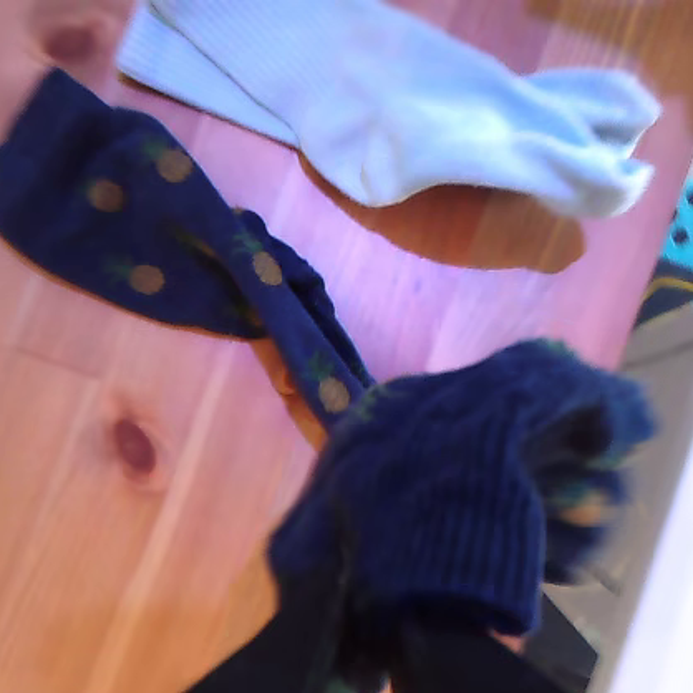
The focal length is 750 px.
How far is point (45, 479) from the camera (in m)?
0.343
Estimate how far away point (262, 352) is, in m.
0.350
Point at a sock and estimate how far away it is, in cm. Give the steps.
Position in the image: (395, 108)
Edges: (194, 44), (641, 193)
Size in pixels = √((641 − 194)² + (193 − 44)²) = 471 px
Actual size ≈ 20.5 cm
Depth = focal length × actual size / size in pixels = 750 × 20.5 / 471 = 32.6 cm
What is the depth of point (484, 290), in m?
0.356
